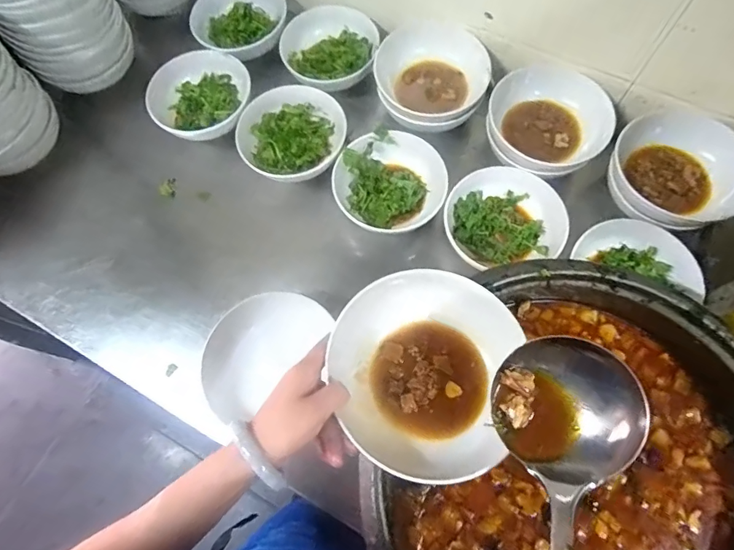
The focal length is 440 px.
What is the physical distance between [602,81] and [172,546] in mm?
832

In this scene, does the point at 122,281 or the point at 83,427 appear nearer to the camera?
the point at 122,281

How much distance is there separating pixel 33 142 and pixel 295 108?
17.60 inches

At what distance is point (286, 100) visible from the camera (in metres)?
0.767

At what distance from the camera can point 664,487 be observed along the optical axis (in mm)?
483

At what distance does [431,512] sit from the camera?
0.479 m

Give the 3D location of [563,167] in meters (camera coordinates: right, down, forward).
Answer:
(0.306, -0.168, 0.686)

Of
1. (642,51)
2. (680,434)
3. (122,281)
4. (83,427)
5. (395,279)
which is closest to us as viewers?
(395,279)

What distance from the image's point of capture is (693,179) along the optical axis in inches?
26.90

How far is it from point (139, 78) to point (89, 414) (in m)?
1.115

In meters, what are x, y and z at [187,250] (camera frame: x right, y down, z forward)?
(-0.308, -0.042, 0.747)

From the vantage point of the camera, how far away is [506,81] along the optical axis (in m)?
0.702

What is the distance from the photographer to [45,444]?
1414 mm

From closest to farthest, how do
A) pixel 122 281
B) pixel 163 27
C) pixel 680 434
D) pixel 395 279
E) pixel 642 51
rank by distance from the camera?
pixel 395 279, pixel 680 434, pixel 642 51, pixel 122 281, pixel 163 27

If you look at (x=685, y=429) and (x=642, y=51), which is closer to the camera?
(x=685, y=429)

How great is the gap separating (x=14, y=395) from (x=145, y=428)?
474mm

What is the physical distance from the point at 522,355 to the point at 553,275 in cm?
17.7

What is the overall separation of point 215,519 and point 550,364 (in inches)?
11.84

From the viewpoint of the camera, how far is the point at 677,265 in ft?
2.123

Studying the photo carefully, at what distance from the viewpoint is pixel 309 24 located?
83.7 centimetres

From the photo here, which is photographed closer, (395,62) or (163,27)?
(395,62)

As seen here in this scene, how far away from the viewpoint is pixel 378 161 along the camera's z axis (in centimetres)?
73.3

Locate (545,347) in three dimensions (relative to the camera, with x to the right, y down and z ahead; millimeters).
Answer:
(144, 58, 356)
